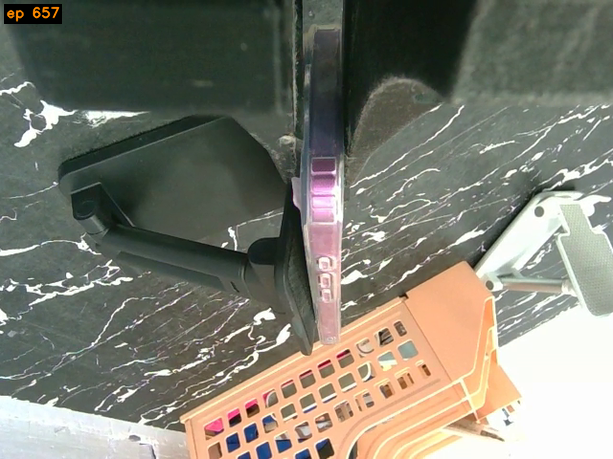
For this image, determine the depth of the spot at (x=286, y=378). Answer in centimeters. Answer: 40.0
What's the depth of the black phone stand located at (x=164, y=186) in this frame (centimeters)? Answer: 20.1
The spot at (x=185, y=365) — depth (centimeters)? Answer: 34.9
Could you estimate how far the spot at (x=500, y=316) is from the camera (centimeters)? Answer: 55.2
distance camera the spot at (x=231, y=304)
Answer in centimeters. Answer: 30.7
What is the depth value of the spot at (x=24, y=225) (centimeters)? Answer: 19.5
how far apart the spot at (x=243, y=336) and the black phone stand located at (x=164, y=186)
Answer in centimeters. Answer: 18.5
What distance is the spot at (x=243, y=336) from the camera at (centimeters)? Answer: 34.8
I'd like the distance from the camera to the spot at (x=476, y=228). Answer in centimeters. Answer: 35.3
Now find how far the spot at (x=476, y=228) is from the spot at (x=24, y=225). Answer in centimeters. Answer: 32.1
